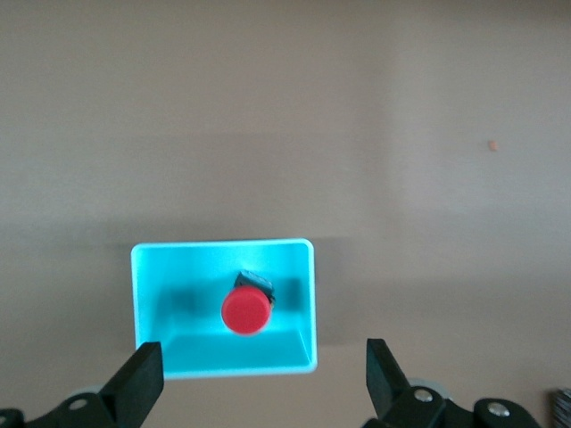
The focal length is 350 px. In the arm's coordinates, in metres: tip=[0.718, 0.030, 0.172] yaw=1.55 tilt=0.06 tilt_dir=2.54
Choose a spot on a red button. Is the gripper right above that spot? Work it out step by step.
Red button: at (246, 308)
Where the gripper would land: (272, 273)
Gap right in the picture ≈ -0.018 m
Gap up in the picture ≈ -0.008 m
Picture right, in the arm's axes = (cos(yaw), sin(yaw)) = (cos(1.55), sin(1.55)) = (0.021, 1.000)
Picture up, in the arm's axes = (-sin(yaw), cos(yaw)) = (-1.000, 0.021)
Move = gap right × picture right + gap up × picture up = -0.018 × (0.021, 1.000) + (-0.008) × (-1.000, 0.021) = (0.008, -0.018) m
Target = tip + move = (0.718, 0.030) + (0.008, -0.018) = (0.726, 0.012) m
Length of the move = √(0.008² + (-0.018)²) = 0.01970 m
Lined up (within 0.02 m)? 0.01970 < 0.02, so yes
